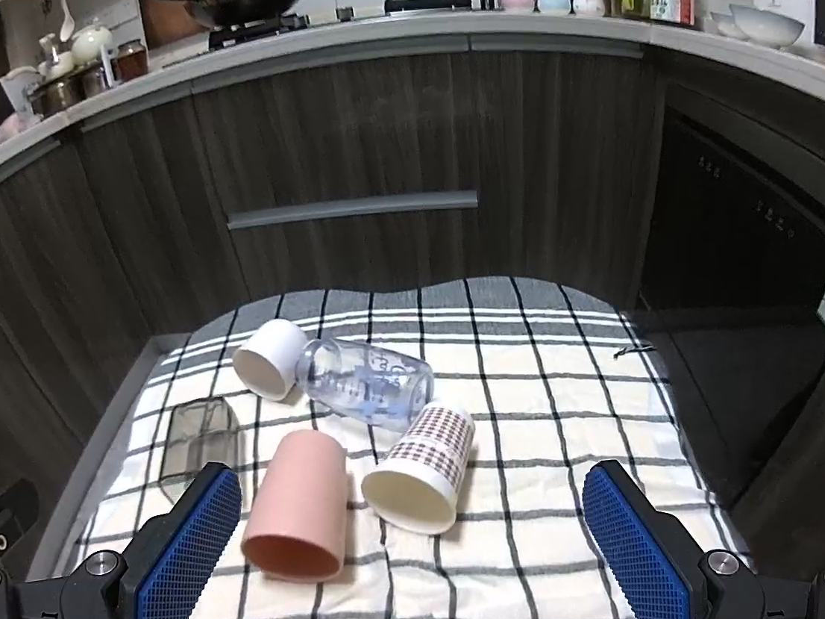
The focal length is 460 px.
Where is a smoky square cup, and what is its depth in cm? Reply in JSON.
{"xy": [201, 434], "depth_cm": 43.2}
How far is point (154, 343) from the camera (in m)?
1.279
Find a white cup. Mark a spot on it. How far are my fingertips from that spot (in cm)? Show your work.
Where the fingertips would meet: at (416, 468), depth ≈ 12.9 cm
White cup: at (271, 359), depth ≈ 42.9 cm
Ahead = object depth - fingertip depth = 42.9 - 12.9 = 30.0 cm
Right of the fingertips ≈ -13.7 cm
Down from the fingertips ≈ -1.9 cm
Total distance = √(ahead² + right² + down²) = √(30.0² + (-13.7)² + (-1.9)²) = 33.0 cm
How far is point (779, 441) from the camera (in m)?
0.492
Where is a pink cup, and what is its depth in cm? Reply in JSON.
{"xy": [300, 518], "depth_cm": 28.4}
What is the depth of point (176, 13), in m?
1.081
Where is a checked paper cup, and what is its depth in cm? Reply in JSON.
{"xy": [424, 470], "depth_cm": 30.9}
